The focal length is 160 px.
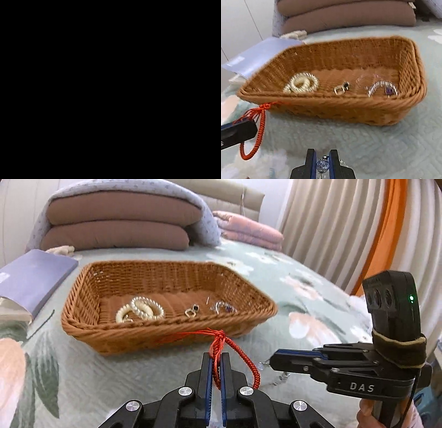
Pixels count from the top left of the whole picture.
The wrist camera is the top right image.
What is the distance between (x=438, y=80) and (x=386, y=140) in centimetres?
16.3

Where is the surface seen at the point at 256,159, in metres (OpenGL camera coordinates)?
(-0.111, -0.101, -0.203)

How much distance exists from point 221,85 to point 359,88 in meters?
1.202

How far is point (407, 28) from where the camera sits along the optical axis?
510mm

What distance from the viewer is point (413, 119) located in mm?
195

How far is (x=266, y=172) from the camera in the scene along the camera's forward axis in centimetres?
18.1

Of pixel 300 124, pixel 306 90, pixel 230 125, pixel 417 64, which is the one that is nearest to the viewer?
pixel 230 125

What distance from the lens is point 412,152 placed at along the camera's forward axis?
15.7 centimetres

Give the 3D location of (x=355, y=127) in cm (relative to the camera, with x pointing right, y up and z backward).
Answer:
(3.3, -5.0, -21.0)

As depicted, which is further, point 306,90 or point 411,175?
point 306,90

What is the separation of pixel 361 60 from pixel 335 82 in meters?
0.073

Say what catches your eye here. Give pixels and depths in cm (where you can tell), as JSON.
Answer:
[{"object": "red cord bracelet", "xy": [254, 137]}, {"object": "purple stone", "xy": [389, 91]}, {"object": "pearl bracelet", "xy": [302, 84]}, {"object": "small black-stone pendant", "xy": [341, 88], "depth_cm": 25.5}, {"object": "wicker basket", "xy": [414, 101], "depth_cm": 13.8}]

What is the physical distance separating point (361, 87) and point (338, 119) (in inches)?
2.58

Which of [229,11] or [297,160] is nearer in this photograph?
[297,160]

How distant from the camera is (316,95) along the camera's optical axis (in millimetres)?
181

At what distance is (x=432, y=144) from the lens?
15.6 centimetres

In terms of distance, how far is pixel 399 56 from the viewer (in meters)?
0.274

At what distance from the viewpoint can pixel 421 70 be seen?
171 millimetres
